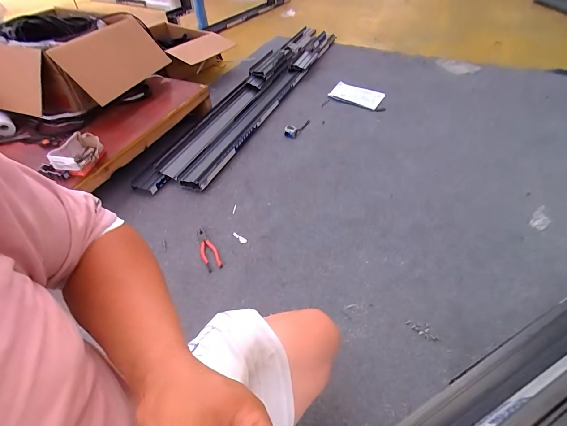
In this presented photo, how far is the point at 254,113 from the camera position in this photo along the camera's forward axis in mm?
1603

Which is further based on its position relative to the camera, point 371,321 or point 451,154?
point 451,154

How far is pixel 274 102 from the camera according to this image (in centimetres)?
166.6

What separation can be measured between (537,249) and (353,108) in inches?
43.68

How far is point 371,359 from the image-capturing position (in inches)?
30.54

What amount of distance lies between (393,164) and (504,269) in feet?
2.00

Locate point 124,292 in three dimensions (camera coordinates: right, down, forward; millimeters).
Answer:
(-157, 78, 294)

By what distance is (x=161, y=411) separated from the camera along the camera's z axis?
0.21m

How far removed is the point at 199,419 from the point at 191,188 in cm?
111.1

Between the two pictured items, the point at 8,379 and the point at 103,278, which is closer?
the point at 8,379

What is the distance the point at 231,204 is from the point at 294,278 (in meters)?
0.40

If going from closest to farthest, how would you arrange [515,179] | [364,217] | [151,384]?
[151,384] → [364,217] → [515,179]

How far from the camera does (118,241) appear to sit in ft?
1.06

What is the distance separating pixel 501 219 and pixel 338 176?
634 millimetres

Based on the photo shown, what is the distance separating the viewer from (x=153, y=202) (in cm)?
118.0

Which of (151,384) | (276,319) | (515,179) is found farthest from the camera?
(515,179)

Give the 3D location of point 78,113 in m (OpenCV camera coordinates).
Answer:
(-0.830, -0.404, 1.205)

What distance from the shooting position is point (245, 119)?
1.60 metres

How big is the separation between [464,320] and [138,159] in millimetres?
1300

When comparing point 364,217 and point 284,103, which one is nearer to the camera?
point 364,217

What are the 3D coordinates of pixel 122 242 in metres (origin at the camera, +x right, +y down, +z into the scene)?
(-0.177, 0.033, 0.326)

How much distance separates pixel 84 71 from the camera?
58.51 inches

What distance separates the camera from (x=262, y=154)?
56.37 inches
